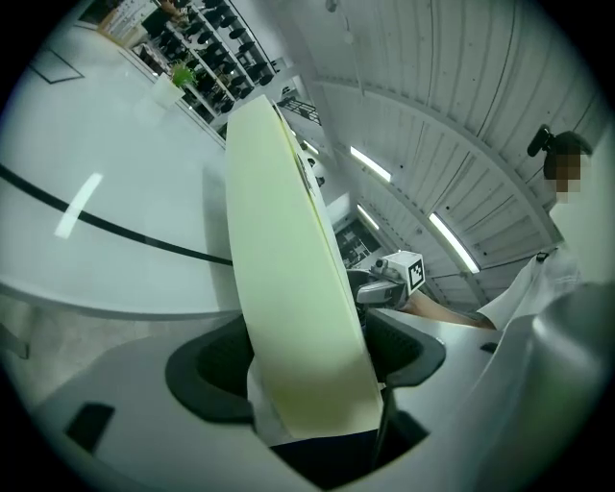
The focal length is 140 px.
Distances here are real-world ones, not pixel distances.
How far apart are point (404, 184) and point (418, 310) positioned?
10.800 feet

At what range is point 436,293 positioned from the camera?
3734 millimetres

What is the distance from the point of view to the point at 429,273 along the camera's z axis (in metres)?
3.79

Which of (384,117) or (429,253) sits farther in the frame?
(429,253)

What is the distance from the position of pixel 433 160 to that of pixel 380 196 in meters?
2.38

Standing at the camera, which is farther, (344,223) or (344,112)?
(344,223)

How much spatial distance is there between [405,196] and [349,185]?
227.1 cm

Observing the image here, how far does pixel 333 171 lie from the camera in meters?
4.79

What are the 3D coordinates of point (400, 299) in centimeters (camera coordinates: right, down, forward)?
(16.5, 10.3, 22.9)

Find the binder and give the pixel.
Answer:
(287, 287)

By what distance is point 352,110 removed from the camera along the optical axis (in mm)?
2389

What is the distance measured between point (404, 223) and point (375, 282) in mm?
4321

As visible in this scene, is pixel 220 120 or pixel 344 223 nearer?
pixel 220 120

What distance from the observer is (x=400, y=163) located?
7.799 feet

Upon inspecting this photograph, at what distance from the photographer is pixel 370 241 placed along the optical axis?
5.01 m

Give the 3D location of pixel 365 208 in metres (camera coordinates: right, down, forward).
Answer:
(2.042, -1.256, 5.018)

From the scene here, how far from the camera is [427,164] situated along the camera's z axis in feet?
5.88

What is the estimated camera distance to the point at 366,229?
16.576 feet
